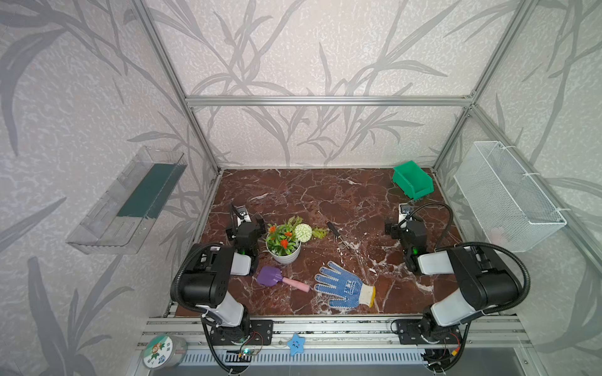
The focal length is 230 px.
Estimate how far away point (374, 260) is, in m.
0.91
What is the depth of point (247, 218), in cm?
84.1
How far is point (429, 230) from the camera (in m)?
1.01
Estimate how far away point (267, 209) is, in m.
1.07
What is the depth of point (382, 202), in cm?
109.7
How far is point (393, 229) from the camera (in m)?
0.86
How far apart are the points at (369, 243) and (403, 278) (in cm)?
17.8
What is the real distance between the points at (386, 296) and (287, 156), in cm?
79.5
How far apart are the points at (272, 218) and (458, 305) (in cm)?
74.2
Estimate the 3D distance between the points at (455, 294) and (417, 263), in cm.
15.0
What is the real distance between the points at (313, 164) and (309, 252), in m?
0.51
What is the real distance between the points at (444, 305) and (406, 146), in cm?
79.2
